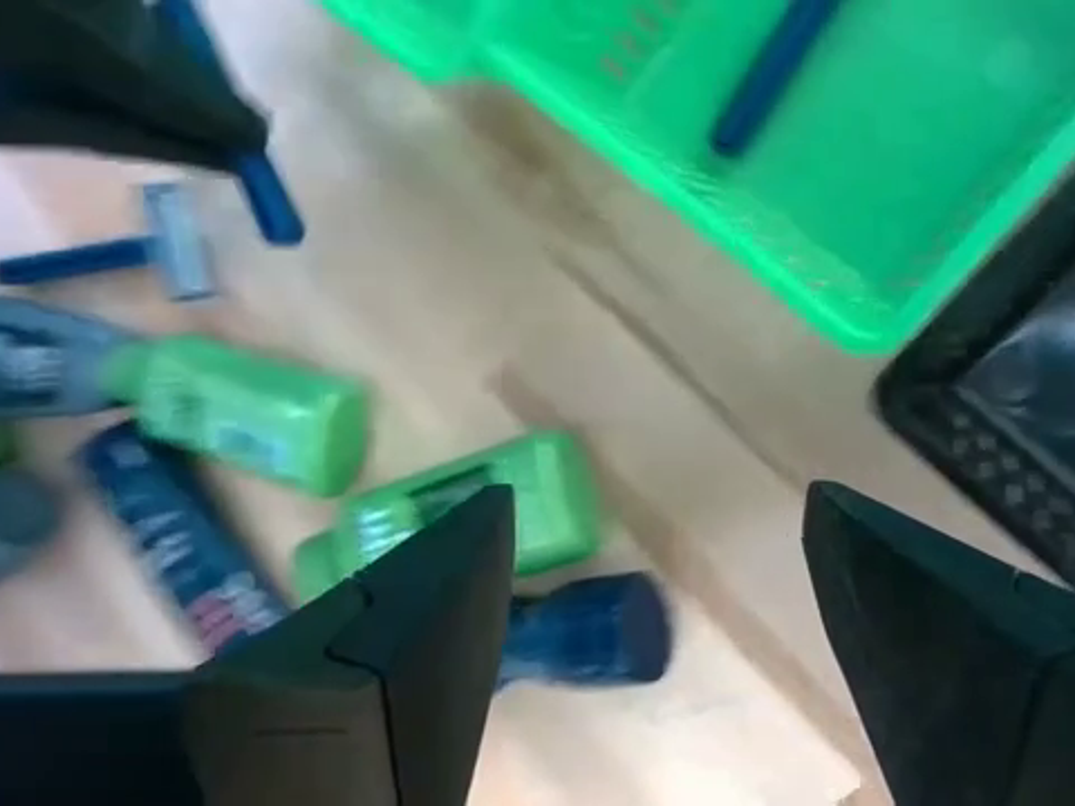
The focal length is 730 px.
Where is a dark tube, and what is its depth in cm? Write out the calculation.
Position in the image: (592, 628)
Edges: (584, 581), (586, 687)
Size in the image = √((586 - 584)² + (687 - 581)²) = 106 px
Actual size ≈ 2.6 cm
Depth = focal length × actual size / size in the image = 730 × 2.6 / 106 = 17.9 cm
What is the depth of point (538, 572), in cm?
20.5
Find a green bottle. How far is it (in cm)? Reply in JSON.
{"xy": [547, 498], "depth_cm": 19.6}
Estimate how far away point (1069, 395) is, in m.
0.172
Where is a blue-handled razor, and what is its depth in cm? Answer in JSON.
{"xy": [128, 247], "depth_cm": 27.0}
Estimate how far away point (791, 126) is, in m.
0.191
